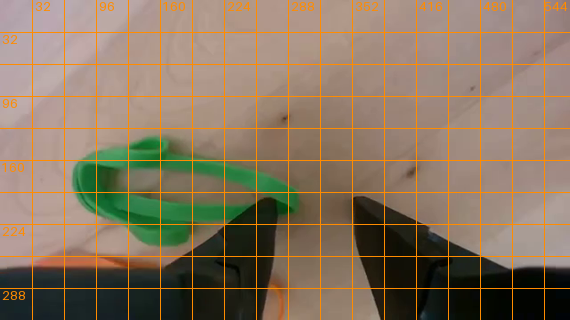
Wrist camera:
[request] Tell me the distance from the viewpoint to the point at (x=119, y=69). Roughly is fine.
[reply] about 10 cm
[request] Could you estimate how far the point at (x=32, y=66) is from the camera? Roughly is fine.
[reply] about 10 cm
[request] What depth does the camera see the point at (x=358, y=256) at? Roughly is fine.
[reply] about 11 cm
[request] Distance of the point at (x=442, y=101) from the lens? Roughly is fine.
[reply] about 10 cm
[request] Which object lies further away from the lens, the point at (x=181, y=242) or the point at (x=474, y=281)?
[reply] the point at (x=181, y=242)
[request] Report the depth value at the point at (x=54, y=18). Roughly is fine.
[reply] about 10 cm
